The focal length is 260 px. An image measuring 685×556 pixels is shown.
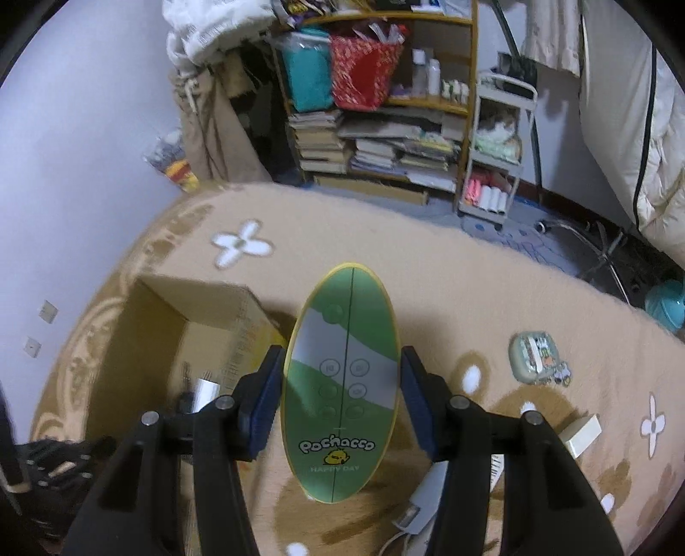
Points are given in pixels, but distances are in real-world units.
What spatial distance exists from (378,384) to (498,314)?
231mm

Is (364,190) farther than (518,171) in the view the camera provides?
Yes

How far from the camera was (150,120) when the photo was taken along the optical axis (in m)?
0.794

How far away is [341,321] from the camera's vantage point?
0.114 metres

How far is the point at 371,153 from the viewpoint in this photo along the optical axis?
3.064ft

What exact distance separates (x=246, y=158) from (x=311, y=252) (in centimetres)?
88.4

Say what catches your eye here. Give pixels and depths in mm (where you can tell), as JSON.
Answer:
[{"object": "cream adapter", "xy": [580, 434]}, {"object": "box", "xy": [171, 342], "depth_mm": 264}, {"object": "bookshelf", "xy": [385, 128], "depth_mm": 848}, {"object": "white cart", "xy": [497, 163], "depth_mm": 690}, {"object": "green oval Pochacco case", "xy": [343, 385], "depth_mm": 112}, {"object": "small decorated pouch", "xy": [535, 357], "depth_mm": 211}]

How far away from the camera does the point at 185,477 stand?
0.193 meters

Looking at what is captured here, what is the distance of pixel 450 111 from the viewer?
0.682 metres

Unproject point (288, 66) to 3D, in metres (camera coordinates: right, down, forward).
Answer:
(-0.177, -0.738, 0.658)

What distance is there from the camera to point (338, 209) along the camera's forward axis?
39.9 centimetres

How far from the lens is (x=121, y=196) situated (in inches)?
32.98

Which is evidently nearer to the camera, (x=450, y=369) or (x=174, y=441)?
(x=174, y=441)

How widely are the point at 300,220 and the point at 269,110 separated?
0.917 metres

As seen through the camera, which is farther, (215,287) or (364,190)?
(364,190)

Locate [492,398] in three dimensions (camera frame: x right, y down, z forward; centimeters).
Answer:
(15.4, 11.6, 21.8)

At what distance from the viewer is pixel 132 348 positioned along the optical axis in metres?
0.203

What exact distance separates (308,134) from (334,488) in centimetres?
107.6
